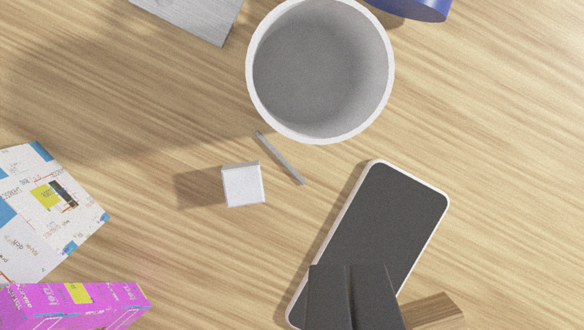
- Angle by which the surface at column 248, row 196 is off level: 0 degrees
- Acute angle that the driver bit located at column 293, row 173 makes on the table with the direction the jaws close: 48 degrees
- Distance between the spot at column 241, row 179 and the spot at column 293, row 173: 4 centimetres
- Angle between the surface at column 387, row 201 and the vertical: 90 degrees
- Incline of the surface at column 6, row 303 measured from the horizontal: 28 degrees
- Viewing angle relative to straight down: 10 degrees
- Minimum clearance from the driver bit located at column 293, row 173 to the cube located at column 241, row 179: 1 centimetre
